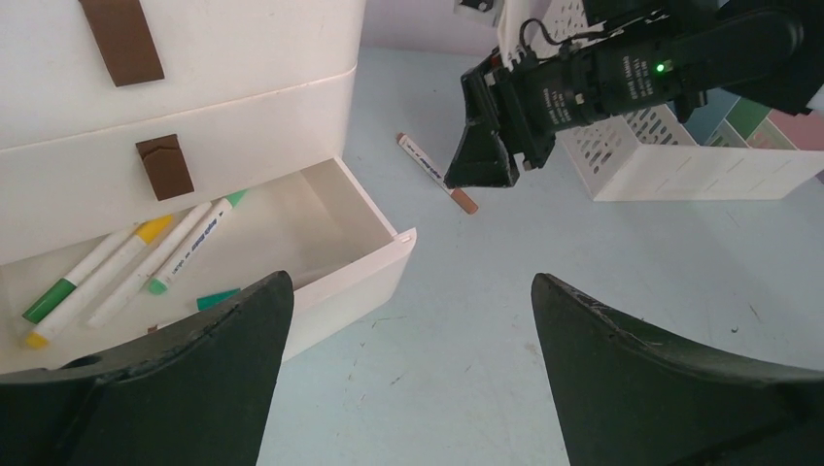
If the marker at [61, 316] were pushed sideways toward the image's nearest edge, would it go right or left?
[A] right
[B] left
[B] left
Which way should the marker at [61, 316] be pushed to move it toward the nearest side edge of the photo, right or left?
[A] left
[B] right
[A] left
